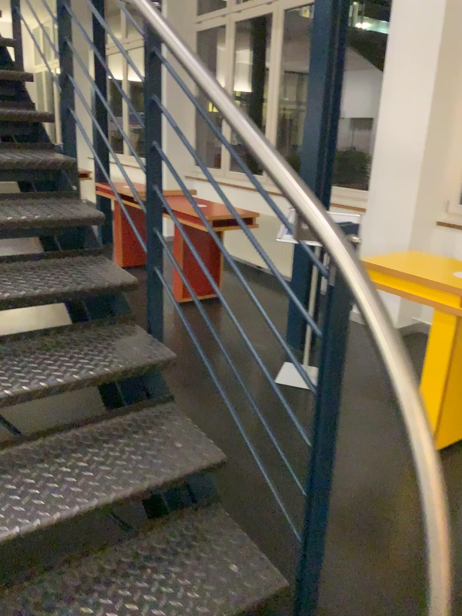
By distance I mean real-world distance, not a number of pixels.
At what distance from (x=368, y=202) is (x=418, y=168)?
0.58 meters

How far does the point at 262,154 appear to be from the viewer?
1.02 metres

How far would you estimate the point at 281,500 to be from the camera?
7.00ft

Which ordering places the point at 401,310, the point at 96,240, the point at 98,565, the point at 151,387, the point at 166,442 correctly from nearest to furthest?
the point at 98,565 → the point at 166,442 → the point at 151,387 → the point at 96,240 → the point at 401,310

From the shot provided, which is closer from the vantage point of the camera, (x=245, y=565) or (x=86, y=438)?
(x=245, y=565)

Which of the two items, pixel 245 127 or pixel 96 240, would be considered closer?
pixel 245 127

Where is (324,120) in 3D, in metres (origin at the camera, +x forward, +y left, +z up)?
(3.30, -0.61, 1.16)

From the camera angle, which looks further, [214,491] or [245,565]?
[214,491]

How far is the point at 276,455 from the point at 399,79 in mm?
2833

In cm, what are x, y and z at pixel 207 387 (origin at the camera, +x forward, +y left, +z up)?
(318, 14, -53)

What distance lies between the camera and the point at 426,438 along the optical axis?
711mm

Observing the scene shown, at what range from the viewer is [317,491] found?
3.81 ft

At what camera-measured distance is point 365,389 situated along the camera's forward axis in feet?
10.3

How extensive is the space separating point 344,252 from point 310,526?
0.68 meters

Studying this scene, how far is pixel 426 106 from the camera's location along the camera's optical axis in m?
3.61

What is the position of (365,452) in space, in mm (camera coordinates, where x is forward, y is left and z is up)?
(2545, -673, -750)

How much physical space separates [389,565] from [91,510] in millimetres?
1121

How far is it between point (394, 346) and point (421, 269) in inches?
74.2

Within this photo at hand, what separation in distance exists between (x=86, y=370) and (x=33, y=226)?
2.34 ft

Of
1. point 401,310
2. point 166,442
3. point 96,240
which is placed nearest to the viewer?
point 166,442

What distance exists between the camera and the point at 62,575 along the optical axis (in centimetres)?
120

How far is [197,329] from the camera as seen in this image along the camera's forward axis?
159 inches

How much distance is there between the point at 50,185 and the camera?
2.15 metres
